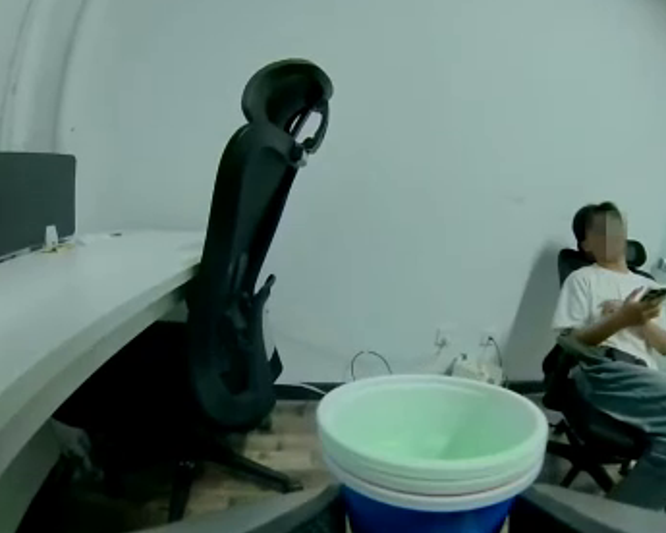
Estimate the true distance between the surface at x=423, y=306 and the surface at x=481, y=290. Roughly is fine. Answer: 1 ft
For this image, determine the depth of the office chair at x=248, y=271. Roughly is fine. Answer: 3 ft
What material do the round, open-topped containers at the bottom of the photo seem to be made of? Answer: Smooth plastic
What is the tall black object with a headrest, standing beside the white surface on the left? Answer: Chair
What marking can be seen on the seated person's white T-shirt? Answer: There is a small, indistinct print on the front of the shirt.
